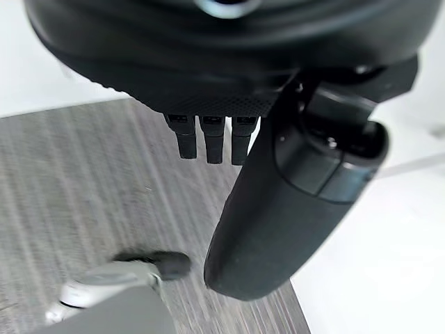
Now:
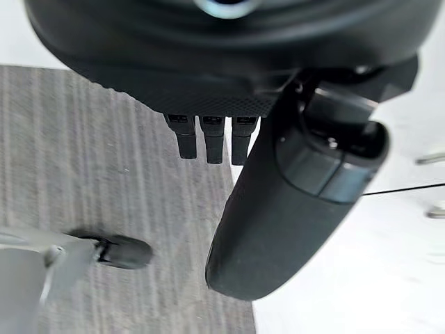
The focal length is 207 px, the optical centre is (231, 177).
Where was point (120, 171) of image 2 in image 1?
[143, 191]
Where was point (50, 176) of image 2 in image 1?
[82, 211]
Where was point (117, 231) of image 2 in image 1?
[155, 248]
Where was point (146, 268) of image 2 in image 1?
[188, 276]
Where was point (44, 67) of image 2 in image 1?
[49, 109]
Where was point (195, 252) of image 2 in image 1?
hidden
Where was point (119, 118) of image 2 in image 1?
[130, 141]
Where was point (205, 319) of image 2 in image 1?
[253, 312]
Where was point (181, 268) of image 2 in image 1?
hidden
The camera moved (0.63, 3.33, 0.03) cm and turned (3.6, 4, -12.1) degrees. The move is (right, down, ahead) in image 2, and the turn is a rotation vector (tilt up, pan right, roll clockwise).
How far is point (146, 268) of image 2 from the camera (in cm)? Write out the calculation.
Same point in image 1: (188, 276)
Lens distortion: small
Corrected for the turn = (188, 276) rotated by (-3.6, -4, 12.1) degrees = (149, 281)
Parallax in y = 281 - 268 = 13 px
Pixels from centre = 281 - 177 = 104 px
Depth = (focal length * move down - pixels from centre * move ahead) / parallax = (207 * 3.33 - 104 * 0.03) / 13 = (689.31 - 3.12) / 13 = 686.19 / 13 = 52.8 cm
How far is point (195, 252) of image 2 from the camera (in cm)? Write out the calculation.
Same point in image 1: hidden, so can't triangulate
Depth by eye ≈ 58.3 cm
